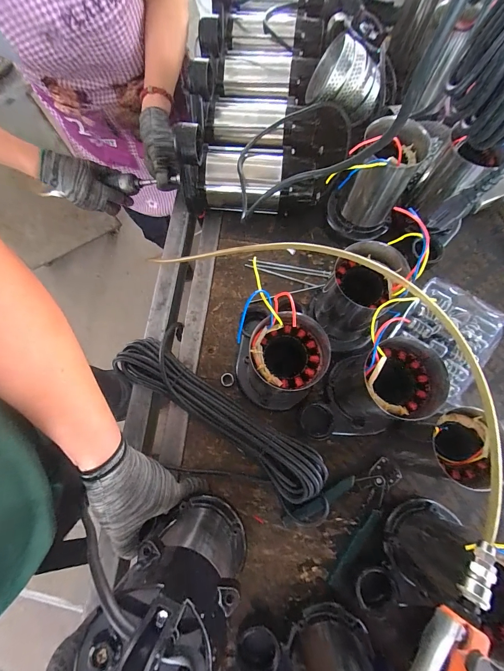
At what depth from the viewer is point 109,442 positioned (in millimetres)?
323

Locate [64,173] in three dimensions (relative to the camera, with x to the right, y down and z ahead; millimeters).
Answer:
(-341, -297, 546)

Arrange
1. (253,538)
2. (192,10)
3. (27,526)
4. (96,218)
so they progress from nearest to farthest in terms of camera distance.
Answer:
(27,526)
(253,538)
(96,218)
(192,10)

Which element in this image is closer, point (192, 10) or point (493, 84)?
point (493, 84)

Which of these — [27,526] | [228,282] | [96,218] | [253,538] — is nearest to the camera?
[27,526]

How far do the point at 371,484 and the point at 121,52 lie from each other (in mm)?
808

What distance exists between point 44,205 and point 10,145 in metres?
0.683

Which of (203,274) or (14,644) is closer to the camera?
(203,274)

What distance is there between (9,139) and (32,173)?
2.27 inches

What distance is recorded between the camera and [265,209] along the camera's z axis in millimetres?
570

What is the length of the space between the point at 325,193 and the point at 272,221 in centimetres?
11.0

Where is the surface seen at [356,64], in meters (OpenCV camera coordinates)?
(0.174, -0.451, 0.497)

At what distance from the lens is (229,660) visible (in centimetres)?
39.4

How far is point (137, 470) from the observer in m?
0.354

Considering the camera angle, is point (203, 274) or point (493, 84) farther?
point (203, 274)

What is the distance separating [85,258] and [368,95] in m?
1.317

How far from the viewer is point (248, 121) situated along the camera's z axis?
55.2cm

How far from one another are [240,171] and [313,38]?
0.375 m

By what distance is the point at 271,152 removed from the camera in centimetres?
51.9

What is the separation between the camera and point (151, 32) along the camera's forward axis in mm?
543

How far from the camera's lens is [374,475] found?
446 millimetres

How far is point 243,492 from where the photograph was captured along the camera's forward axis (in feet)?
1.487

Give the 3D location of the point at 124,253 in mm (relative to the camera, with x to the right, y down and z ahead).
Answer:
(-598, -385, 1404)
